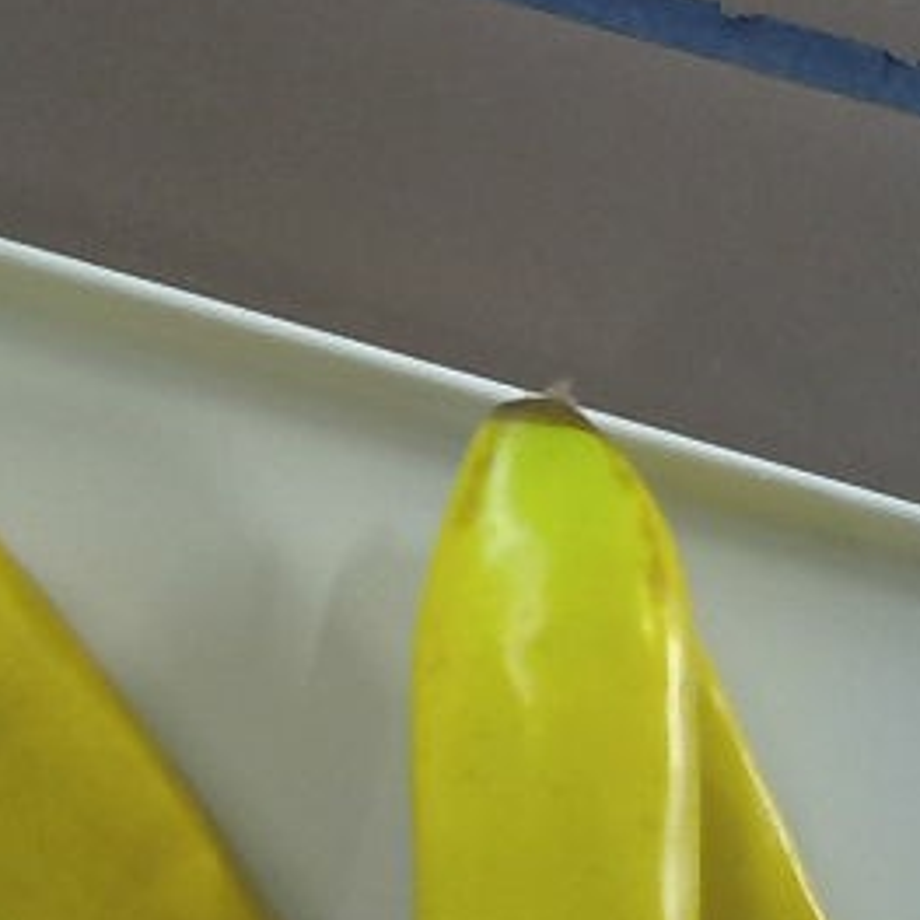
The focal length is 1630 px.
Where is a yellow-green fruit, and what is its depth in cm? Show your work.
Position in the image: (554, 711)
Edges: (414, 752), (694, 752)
Size in the image = 694 - 414 = 280 px
Real size: about 3.2 cm
Distance = focal length * real size / size in the image = 1630 * 3.2 / 280 = 18.6 cm
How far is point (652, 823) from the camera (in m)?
0.178
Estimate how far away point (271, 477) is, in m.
0.239
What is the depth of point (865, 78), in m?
0.274
